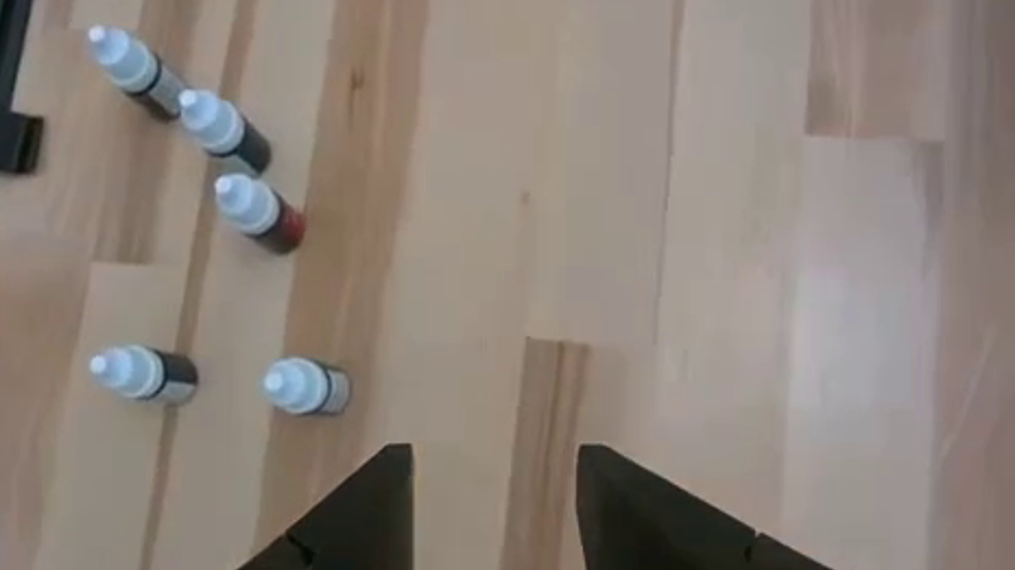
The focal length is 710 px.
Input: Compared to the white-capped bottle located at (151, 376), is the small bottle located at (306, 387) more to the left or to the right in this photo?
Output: Right
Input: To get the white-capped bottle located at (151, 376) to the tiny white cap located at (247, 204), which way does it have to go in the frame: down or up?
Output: Up
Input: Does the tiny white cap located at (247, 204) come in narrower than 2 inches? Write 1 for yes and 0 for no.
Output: 1
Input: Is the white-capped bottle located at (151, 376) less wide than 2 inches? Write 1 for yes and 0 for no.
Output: 1
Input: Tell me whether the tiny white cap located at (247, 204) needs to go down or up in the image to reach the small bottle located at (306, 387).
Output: Down
